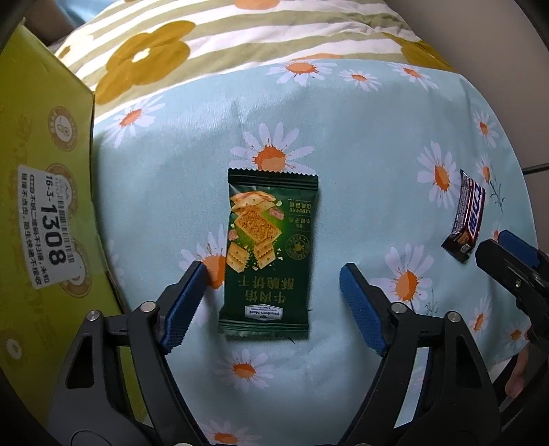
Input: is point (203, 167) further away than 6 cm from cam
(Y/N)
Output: Y
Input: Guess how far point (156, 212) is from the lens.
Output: I'd say 11.8 cm.
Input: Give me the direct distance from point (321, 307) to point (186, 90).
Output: They're about 18.9 cm apart.
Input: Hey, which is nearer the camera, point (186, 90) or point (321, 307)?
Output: Point (321, 307) is nearer.
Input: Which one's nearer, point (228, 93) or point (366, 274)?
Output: That would be point (366, 274).
